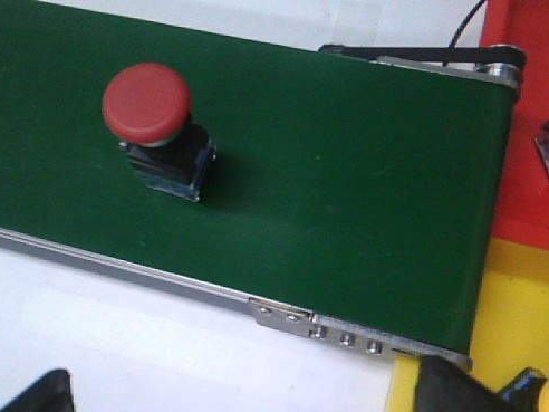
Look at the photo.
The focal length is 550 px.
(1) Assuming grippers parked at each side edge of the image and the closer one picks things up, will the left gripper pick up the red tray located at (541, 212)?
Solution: no
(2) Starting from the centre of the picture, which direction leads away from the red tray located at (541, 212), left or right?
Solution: left
